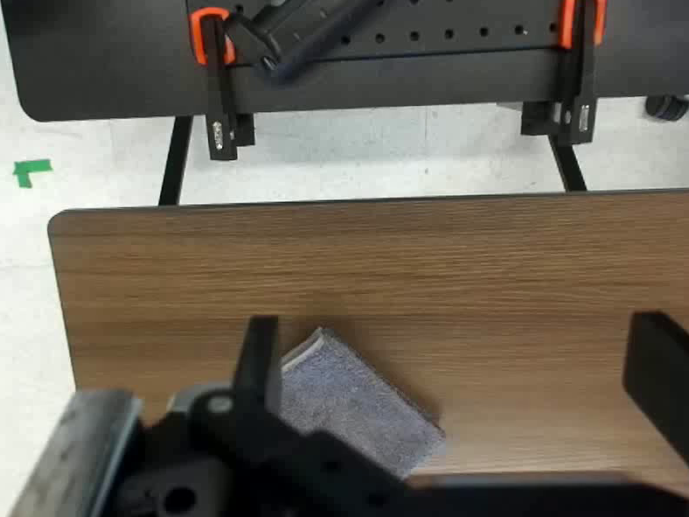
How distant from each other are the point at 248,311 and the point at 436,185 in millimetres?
750

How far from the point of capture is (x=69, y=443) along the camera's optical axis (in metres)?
0.101

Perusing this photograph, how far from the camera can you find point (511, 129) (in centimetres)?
123.5

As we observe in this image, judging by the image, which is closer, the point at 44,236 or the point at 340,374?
the point at 340,374

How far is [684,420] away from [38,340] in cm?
145.2

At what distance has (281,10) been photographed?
456mm

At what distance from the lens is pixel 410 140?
1244 millimetres

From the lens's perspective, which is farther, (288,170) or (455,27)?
(288,170)

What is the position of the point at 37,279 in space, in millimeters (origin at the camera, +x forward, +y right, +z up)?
(1340, -639, -44)

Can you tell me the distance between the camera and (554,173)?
1.258 metres

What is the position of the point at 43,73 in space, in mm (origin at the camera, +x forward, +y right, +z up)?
(501, -233, 143)

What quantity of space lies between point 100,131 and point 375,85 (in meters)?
0.898

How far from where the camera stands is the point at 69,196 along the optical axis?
1.283 meters

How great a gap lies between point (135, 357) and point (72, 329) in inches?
2.53

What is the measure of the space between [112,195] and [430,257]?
892 mm

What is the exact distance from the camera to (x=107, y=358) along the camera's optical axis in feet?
2.024

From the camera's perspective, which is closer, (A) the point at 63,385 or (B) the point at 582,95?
(B) the point at 582,95

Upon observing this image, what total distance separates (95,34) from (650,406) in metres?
0.476

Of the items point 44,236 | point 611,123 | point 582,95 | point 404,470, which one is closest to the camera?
point 582,95

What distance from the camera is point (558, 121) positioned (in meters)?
0.507

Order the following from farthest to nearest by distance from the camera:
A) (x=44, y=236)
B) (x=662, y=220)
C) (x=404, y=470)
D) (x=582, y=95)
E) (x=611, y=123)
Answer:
(x=44, y=236) → (x=611, y=123) → (x=404, y=470) → (x=662, y=220) → (x=582, y=95)

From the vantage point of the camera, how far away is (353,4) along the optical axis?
45.4 cm

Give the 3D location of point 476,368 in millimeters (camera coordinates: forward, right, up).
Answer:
(615, 127, -106)
